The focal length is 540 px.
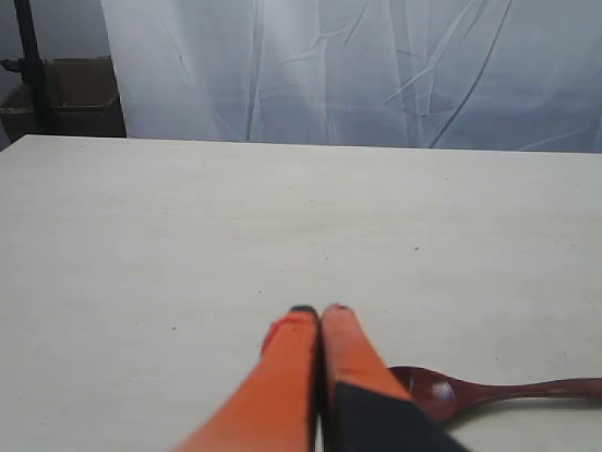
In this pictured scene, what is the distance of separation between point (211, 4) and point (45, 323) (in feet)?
1.65

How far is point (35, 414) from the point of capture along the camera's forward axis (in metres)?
0.35

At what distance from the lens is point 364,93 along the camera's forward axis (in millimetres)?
780

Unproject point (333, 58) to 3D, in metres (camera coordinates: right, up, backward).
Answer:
(0.046, 0.240, -0.759)

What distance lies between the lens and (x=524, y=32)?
0.71 meters

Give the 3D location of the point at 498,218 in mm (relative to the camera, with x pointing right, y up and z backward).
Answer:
(203, 7, -547)

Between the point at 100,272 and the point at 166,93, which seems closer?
the point at 100,272

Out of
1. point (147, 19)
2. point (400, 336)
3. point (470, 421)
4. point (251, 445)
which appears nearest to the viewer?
point (251, 445)

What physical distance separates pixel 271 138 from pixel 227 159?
0.17 m

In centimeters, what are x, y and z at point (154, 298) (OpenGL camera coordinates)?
(-12.0, -5.9, -44.7)

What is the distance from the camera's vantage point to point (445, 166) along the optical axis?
0.65m

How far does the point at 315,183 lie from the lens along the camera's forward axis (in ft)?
2.04

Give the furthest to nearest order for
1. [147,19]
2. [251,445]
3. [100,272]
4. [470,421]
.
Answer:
[147,19] > [100,272] > [470,421] > [251,445]

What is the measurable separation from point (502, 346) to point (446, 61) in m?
0.48

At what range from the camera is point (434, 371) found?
14.22 inches

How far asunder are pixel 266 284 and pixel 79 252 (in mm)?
183

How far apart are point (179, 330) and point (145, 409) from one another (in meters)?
0.07

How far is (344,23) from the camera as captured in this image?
733 mm

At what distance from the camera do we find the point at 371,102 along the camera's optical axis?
0.79 meters

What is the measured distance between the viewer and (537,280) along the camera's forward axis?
0.46 m

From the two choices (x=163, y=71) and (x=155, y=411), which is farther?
(x=163, y=71)

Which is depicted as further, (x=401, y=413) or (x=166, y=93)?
(x=166, y=93)

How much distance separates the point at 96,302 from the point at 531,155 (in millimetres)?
534
